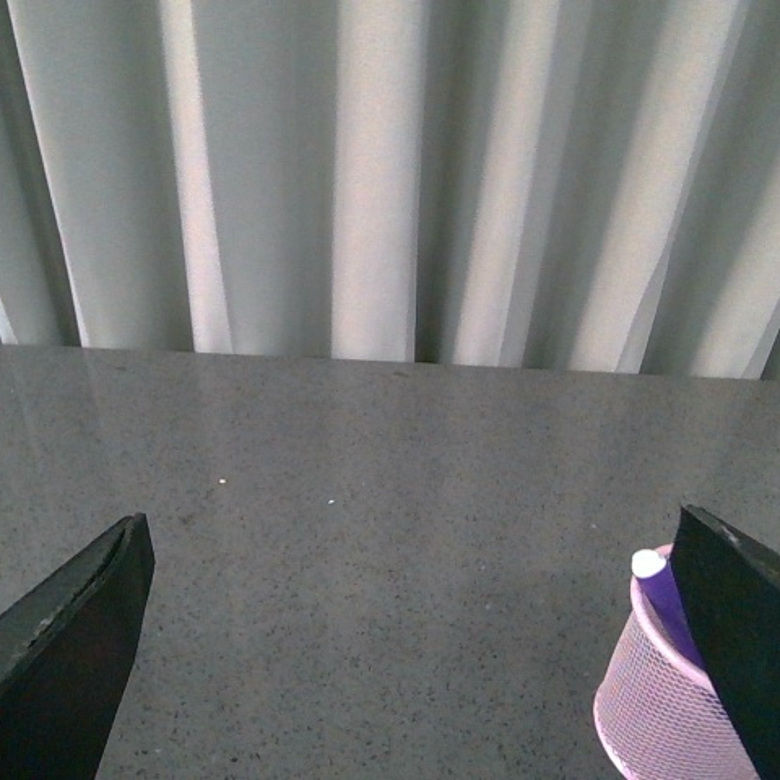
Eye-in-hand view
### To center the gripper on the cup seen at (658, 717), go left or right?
right

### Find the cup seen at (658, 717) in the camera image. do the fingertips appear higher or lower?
higher

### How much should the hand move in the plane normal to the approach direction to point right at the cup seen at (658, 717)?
131 millimetres right and 195 millimetres down

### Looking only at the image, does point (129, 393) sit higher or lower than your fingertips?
higher

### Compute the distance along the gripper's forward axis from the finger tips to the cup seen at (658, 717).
98 millimetres

